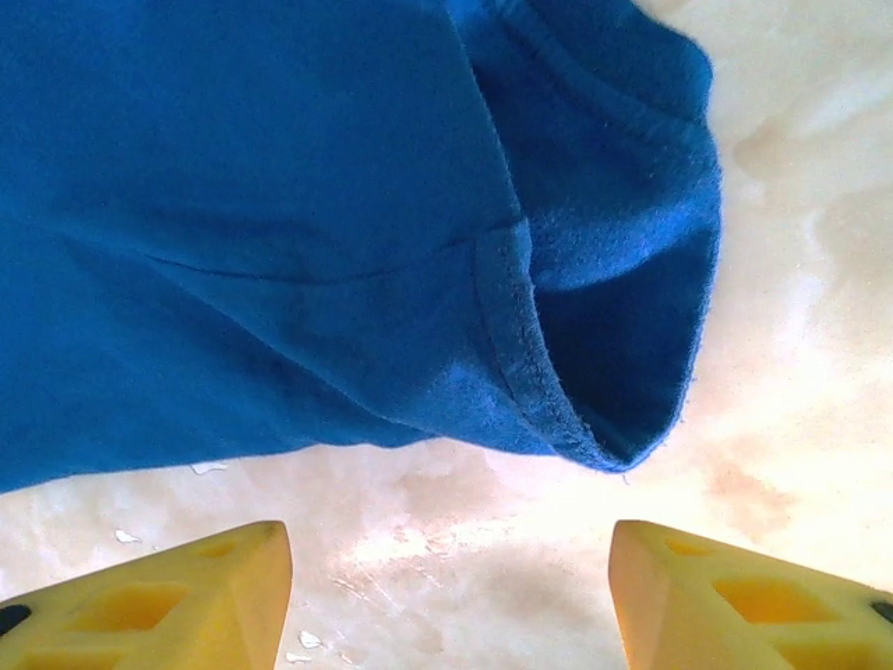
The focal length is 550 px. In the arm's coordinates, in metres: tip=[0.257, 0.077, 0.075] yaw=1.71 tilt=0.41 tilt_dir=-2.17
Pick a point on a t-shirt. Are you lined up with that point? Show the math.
T-shirt: pixel (279, 210)
Where the gripper would land: (519, 428)
Gap right in the picture: about -0.060 m
Gap up in the picture: about 0.060 m
Picture right, in the arm's axes = (cos(yaw), sin(yaw)) = (cos(1.71), sin(1.71)) = (-0.139, 0.990)
Picture up, in the arm's axes = (-sin(yaw), cos(yaw)) = (-0.990, -0.139)
Move = gap right * picture right + gap up * picture up = -0.060 * (-0.139, 0.990) + 0.060 * (-0.990, -0.139) = (-0.051, -0.068) m
New position = tip + move = (0.257, 0.077) + (-0.051, -0.068) = (0.206, 0.009) m
Distance to move = sqrt((-0.051)^2 + (-0.068)^2) = 0.085 m
Lined up (within 0.02 m)? 0.085 >= 0.02, so no
